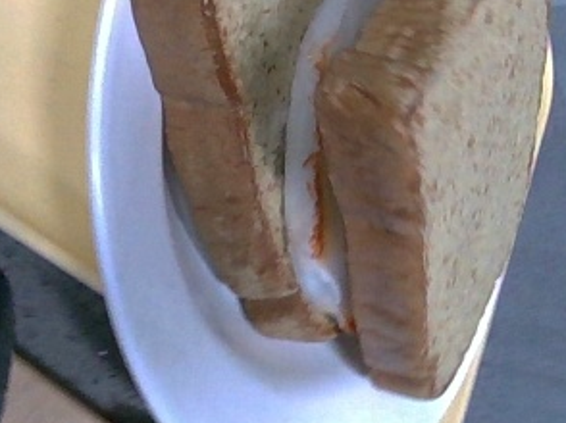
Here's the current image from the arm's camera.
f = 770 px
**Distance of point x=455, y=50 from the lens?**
135 mm

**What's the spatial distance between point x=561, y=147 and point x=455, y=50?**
344 mm

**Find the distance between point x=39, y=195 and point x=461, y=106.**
90 mm

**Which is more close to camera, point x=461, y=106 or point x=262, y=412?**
Point x=461, y=106

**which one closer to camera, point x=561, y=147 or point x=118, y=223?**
Point x=118, y=223

